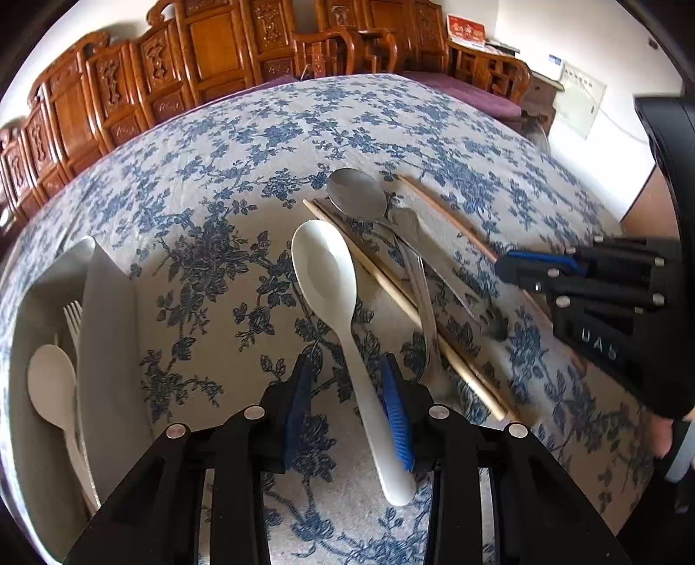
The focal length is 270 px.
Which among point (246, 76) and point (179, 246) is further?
point (246, 76)

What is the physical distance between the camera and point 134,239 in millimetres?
182

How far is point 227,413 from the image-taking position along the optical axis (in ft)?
0.375

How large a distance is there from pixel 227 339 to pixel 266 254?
61mm

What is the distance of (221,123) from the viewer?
31.0cm

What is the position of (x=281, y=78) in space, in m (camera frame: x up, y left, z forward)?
(0.881, 0.265, 0.793)

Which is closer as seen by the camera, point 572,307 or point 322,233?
point 572,307

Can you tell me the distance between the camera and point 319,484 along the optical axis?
0.098m

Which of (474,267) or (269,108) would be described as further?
(269,108)

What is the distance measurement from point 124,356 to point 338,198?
17.1 cm

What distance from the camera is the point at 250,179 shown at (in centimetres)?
21.5

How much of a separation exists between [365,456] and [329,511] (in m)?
0.033

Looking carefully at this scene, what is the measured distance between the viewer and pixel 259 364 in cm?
12.9

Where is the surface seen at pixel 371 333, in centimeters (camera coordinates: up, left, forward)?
(-1.9, -1.2, 13.8)

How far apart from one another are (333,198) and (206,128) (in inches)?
12.08

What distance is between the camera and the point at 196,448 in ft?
0.202

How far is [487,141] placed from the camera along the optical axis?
26.9 cm

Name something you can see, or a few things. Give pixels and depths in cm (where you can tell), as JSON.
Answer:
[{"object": "desk", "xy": [243, 144], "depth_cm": 25.8}, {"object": "carved wooden screen", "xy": [209, 48]}, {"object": "white spoon", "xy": [330, 278], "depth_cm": 14.6}]
